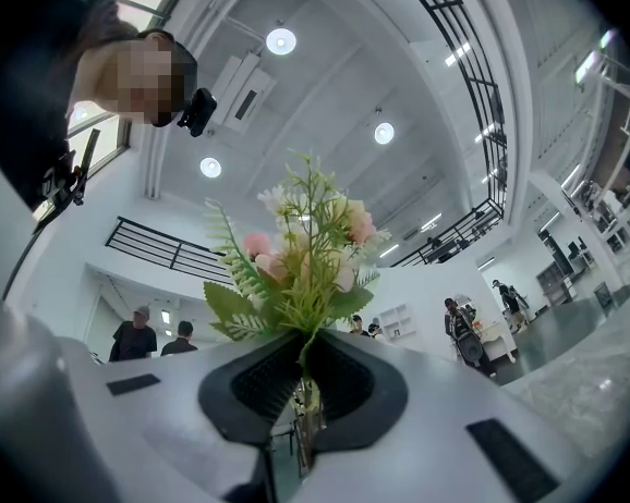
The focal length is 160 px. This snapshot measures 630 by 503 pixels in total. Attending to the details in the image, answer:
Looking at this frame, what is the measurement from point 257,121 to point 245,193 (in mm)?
2223

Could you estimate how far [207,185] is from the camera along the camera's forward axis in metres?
4.186

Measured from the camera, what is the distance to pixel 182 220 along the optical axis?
3.589 m

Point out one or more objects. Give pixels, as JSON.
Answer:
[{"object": "stems", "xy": [306, 402]}]

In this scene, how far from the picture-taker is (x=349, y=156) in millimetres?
4479

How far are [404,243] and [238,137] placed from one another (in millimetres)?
8006

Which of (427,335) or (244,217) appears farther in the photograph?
(244,217)

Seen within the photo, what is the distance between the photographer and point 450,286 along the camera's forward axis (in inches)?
110.88

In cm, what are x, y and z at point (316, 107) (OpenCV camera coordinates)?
(6.5, -358.0, 327.9)

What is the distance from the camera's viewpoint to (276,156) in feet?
13.598

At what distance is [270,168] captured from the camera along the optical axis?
4397mm

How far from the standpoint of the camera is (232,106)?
2.343m

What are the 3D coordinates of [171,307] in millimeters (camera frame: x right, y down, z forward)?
(-3596, 1444, 3229)

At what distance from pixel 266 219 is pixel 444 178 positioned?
22.275 ft

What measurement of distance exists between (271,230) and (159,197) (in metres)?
3.452

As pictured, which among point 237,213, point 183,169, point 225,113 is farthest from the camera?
point 237,213

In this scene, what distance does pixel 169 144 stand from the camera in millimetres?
2843
